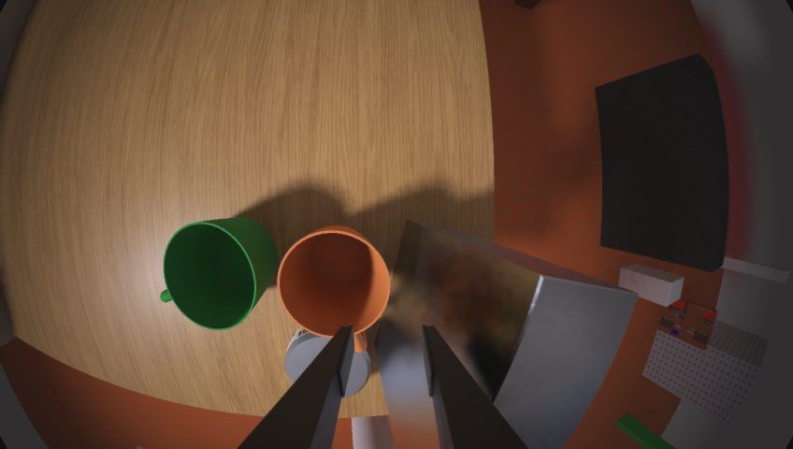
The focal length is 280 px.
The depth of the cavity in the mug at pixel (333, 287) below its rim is 0.089 meters.
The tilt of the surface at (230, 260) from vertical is 90°.
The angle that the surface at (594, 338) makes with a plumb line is 90°.
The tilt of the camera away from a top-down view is 11°.
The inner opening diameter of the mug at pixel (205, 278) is 0.080 meters.
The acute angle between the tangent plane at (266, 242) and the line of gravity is 3°.
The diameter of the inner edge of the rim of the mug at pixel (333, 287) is 0.070 meters.
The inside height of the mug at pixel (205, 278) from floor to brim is 0.076 meters.
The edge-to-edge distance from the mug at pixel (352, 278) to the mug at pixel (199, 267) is 0.020 meters.
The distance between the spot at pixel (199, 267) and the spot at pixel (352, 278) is 0.150 meters.
